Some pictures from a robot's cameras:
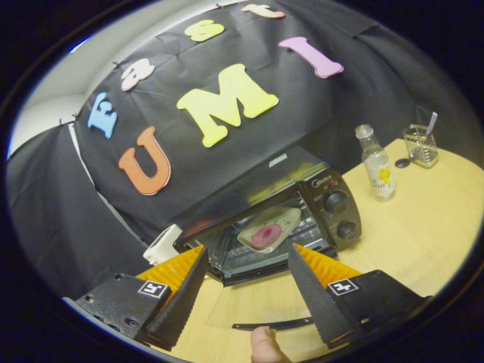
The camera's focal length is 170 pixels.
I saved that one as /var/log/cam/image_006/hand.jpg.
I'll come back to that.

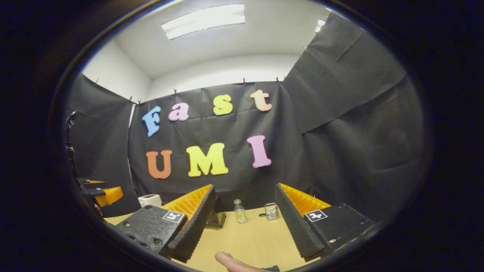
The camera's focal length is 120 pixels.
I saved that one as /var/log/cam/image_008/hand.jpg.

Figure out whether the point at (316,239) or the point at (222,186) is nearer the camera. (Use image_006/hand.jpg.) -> point at (316,239)
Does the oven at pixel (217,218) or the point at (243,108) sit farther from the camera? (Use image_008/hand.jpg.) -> point at (243,108)
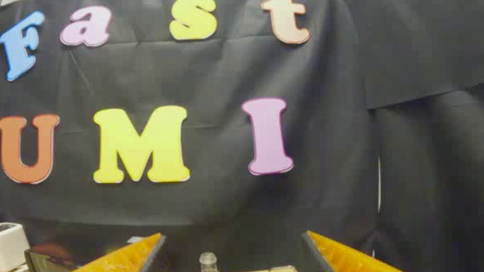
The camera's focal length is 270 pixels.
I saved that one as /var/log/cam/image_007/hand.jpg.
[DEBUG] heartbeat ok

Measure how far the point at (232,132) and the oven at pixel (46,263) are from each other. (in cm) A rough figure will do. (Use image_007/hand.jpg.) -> 75
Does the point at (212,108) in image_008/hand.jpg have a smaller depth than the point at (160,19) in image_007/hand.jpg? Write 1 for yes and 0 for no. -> 0
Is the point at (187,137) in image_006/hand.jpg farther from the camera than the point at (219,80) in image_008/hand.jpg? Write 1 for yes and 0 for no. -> 0
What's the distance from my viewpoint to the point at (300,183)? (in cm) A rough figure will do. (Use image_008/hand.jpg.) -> 92
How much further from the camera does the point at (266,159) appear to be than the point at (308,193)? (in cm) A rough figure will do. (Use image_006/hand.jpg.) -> 37
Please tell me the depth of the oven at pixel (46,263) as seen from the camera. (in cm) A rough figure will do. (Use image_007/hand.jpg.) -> 44
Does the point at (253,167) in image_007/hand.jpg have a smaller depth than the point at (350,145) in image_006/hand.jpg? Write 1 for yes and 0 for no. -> 0
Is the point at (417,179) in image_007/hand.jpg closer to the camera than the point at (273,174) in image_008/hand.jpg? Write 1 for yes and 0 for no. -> 1
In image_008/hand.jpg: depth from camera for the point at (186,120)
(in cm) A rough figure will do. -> 108
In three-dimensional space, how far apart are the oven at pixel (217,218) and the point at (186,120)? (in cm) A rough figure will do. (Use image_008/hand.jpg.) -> 99
